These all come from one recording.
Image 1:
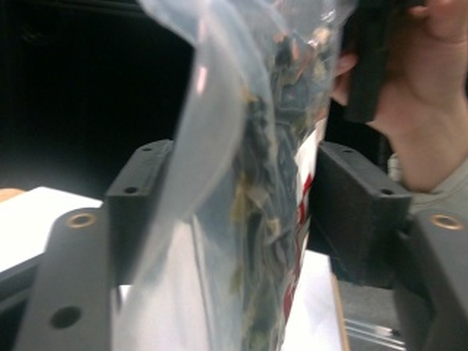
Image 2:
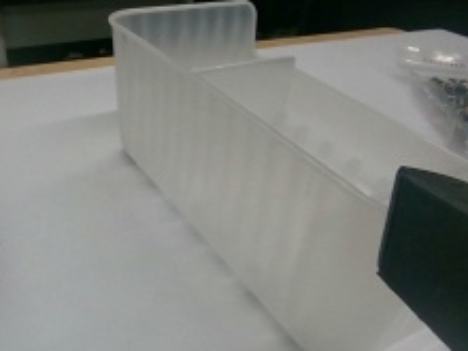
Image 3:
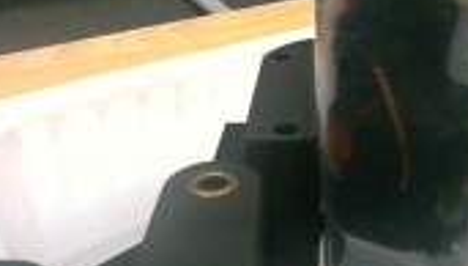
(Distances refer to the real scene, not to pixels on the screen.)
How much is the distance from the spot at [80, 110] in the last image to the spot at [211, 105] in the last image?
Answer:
0.07 m
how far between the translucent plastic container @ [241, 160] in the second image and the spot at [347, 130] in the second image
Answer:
0.14 m
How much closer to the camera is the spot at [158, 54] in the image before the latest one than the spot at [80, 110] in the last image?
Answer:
0.12 m
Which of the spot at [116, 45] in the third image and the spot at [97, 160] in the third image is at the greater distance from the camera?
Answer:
the spot at [116, 45] in the third image
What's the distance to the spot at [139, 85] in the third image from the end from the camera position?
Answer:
1.19 m
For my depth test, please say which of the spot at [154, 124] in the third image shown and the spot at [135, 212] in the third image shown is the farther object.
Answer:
the spot at [154, 124] in the third image shown
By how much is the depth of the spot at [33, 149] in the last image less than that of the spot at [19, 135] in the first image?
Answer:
0.97 m
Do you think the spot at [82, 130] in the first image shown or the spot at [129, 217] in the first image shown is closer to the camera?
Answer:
the spot at [129, 217] in the first image shown
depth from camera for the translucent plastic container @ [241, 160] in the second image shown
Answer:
0.20 m
